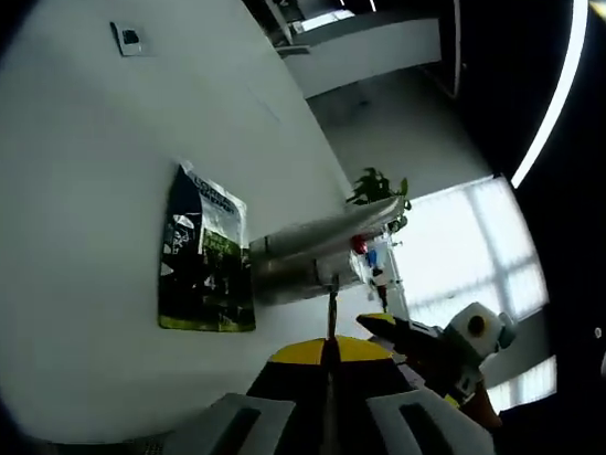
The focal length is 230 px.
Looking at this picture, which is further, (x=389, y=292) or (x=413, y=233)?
(x=413, y=233)

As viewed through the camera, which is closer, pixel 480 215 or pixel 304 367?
pixel 304 367

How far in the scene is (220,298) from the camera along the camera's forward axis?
207 millimetres

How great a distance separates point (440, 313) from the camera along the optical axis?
206.7cm

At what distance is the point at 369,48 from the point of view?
2200 mm

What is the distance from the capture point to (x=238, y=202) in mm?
291

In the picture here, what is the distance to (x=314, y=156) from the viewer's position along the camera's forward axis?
0.85 metres

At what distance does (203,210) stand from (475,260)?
275.8 cm

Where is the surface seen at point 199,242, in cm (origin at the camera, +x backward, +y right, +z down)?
(-20.4, -9.8, 1.4)

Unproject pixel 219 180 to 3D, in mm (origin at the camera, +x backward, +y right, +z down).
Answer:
(-268, -103, -57)

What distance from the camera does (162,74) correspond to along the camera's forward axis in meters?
0.20

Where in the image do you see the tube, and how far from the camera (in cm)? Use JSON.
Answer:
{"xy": [322, 231], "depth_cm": 24.3}

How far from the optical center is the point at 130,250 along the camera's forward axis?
13.6 cm

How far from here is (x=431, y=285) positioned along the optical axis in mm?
2208

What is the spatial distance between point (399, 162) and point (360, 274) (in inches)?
113.66

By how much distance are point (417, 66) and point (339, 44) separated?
6.476ft

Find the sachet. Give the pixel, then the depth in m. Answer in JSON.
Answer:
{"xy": [203, 255], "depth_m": 0.205}

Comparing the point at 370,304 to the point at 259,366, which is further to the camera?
the point at 370,304

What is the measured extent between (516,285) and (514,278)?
0.262 feet
